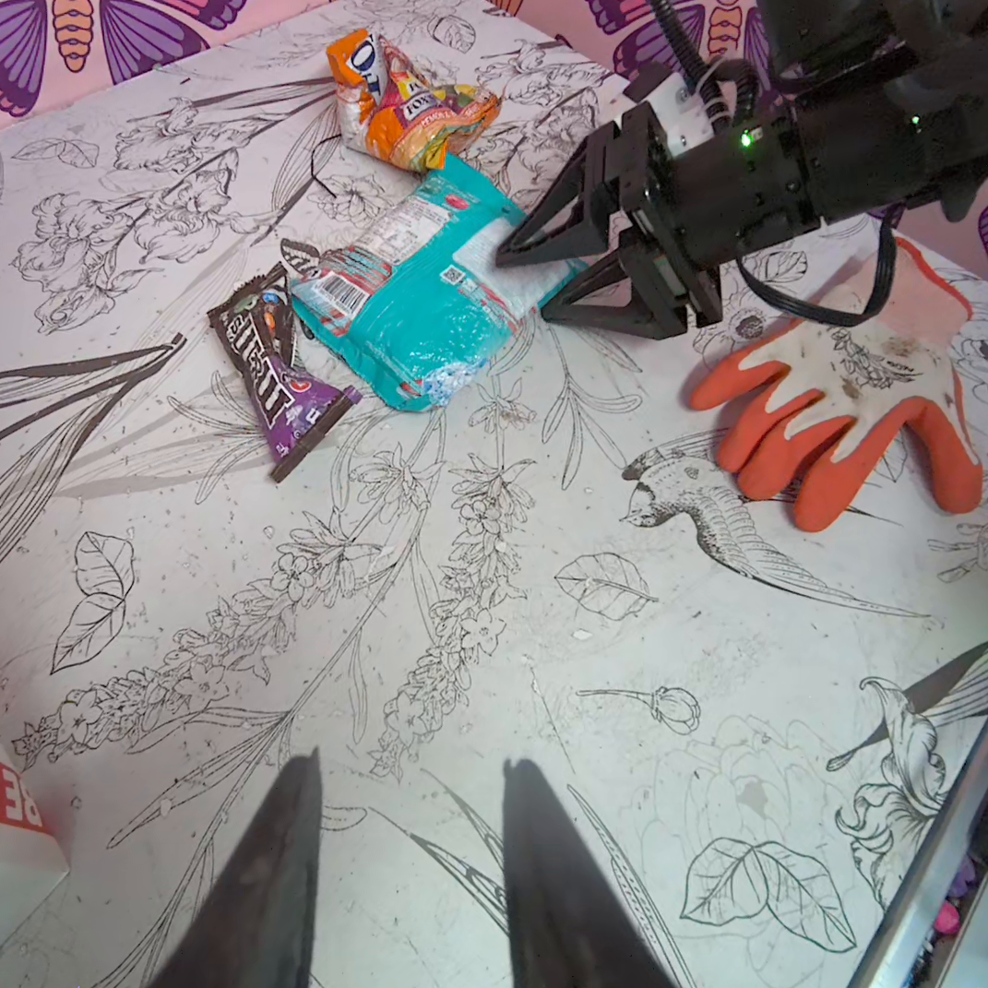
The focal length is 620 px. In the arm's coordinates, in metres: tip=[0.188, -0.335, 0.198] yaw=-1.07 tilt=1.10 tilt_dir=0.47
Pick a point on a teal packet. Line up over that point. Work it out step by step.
Teal packet: at (410, 304)
Going straight down, the gripper lands at: (391, 872)
Error right in the picture ~ 0.006 m
Error up in the picture ~ 0.267 m
Picture right, in the arm's axes = (cos(yaw), sin(yaw)) = (cos(-1.07), sin(-1.07)) = (0.480, -0.877)
Picture up, in the arm's axes = (-sin(yaw), cos(yaw)) = (0.877, 0.480)
Move = error right * picture right + error up * picture up = 0.006 * (0.480, -0.877) + 0.267 * (0.877, 0.480) = (0.237, 0.123) m
New position = tip + move = (0.188, -0.335) + (0.237, 0.123) = (0.425, -0.212) m
Length of the move = sqrt(0.237**2 + 0.123**2) = 0.267 m
Lined up to begin with (within 0.02 m)? 0.267 >= 0.02, so no
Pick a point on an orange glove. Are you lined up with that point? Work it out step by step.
Orange glove: at (864, 381)
Going straight down, the gripper lands at: (391, 872)
Error right in the picture ~ 0.273 m
Error up in the picture ~ 0.223 m
Picture right, in the arm's axes = (cos(yaw), sin(yaw)) = (cos(-1.07), sin(-1.07)) = (0.480, -0.877)
Picture up, in the arm's axes = (-sin(yaw), cos(yaw)) = (0.877, 0.480)
Move = error right * picture right + error up * picture up = 0.273 * (0.480, -0.877) + 0.223 * (0.877, 0.480) = (0.327, -0.132) m
New position = tip + move = (0.188, -0.335) + (0.327, -0.132) = (0.515, -0.467) m
Length of the move = sqrt(0.327**2 + (-0.132)**2) = 0.353 m
Lined up (within 0.02 m)? 0.353 >= 0.02, so no
